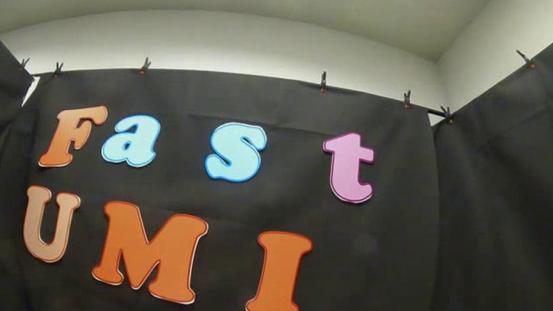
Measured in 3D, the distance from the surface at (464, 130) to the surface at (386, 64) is 142.9 cm.
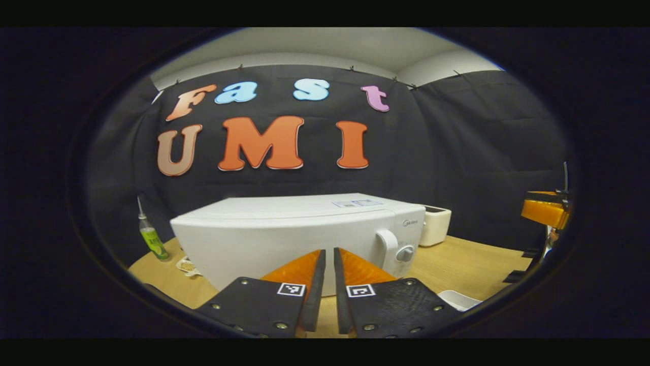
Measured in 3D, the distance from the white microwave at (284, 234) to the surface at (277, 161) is 51.9 cm.
